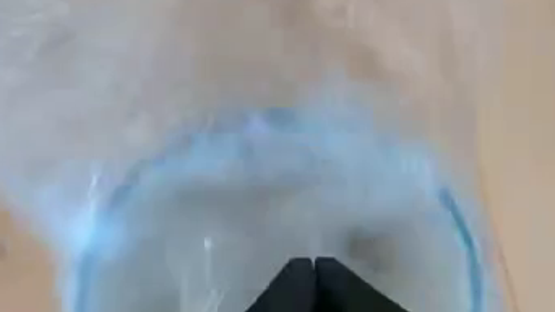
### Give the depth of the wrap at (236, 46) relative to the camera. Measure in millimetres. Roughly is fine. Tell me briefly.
About 200 millimeters from the camera.

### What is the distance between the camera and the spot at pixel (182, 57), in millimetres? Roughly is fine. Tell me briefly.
About 199 millimeters from the camera.

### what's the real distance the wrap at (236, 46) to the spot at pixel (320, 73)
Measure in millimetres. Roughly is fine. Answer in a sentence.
They're about 34 millimeters apart.

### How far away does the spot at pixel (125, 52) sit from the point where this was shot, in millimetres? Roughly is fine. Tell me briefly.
Maybe 197 millimeters.

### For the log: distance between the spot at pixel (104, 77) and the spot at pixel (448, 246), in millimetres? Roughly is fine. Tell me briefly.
152 millimeters or so.

